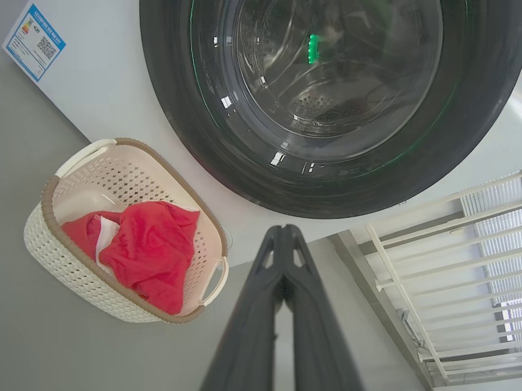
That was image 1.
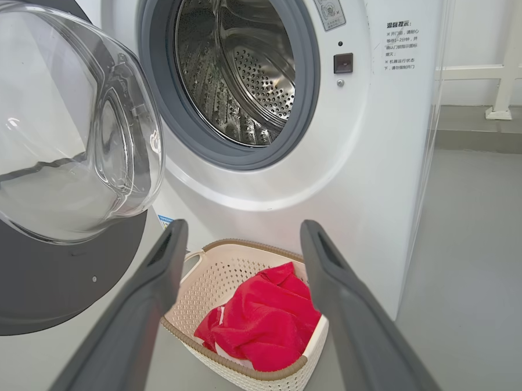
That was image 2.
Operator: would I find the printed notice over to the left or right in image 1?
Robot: left
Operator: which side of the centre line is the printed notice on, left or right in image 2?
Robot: right
